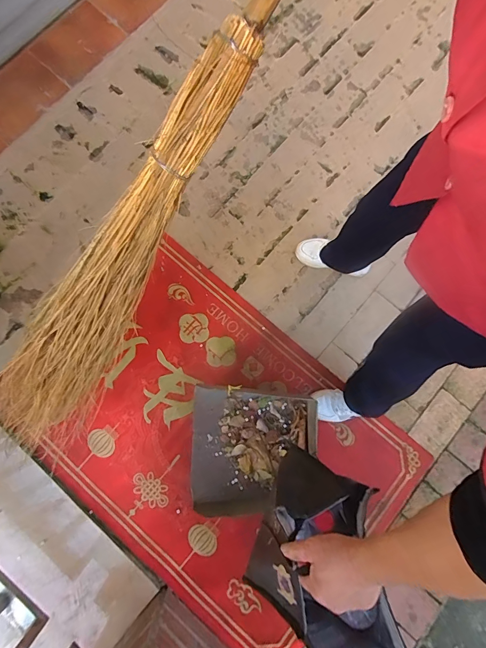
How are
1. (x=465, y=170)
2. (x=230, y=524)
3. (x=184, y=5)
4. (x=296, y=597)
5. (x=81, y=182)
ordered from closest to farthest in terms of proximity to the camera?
(x=465, y=170)
(x=296, y=597)
(x=230, y=524)
(x=81, y=182)
(x=184, y=5)

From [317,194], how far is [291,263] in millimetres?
271

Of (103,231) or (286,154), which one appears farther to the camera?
(286,154)

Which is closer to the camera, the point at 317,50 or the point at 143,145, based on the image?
the point at 143,145

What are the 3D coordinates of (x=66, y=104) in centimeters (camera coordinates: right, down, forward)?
(-65.4, -81.2, 121.2)

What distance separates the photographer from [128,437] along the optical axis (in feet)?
3.572

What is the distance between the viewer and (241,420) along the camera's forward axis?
3.375 ft

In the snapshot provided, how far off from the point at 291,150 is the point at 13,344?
1168 millimetres

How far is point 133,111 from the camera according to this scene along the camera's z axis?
1246mm

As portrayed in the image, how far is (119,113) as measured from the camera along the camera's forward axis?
1230 mm

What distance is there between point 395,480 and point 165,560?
725 mm

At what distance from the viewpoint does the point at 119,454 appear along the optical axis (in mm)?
1081

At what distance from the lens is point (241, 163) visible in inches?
49.00

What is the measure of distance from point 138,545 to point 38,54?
170.6cm

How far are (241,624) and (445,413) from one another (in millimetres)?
875

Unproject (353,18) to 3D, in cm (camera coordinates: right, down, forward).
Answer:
(44.8, -125.2, 139.4)

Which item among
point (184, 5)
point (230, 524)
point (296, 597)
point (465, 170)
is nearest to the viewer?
point (465, 170)

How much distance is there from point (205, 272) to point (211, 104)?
0.751 metres

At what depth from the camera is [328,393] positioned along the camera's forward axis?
1.092 m

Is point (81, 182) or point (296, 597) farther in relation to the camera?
point (81, 182)

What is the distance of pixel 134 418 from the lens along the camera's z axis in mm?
1094

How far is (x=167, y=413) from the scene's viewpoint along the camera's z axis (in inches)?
43.48

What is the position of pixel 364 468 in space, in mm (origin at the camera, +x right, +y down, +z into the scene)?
(363, 433, 1115)
